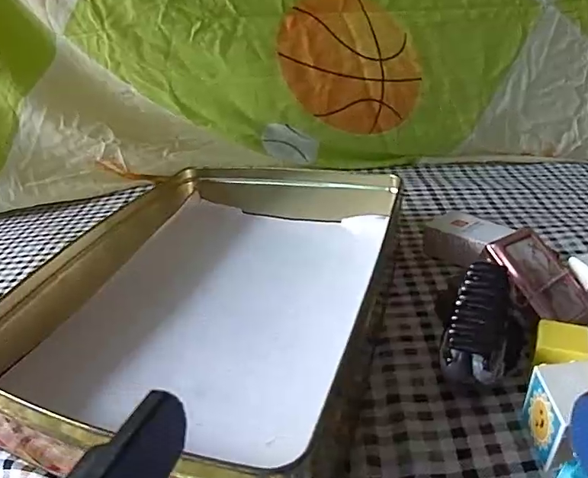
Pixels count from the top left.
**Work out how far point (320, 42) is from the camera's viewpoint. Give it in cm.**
about 45.0 cm

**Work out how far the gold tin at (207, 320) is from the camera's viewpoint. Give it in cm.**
about 27.5 cm

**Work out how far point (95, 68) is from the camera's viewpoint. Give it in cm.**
about 45.9 cm

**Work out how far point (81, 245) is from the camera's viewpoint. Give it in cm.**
about 29.3 cm

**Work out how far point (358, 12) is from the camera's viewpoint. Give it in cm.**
about 43.9 cm

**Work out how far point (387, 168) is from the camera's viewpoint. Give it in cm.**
about 53.8 cm

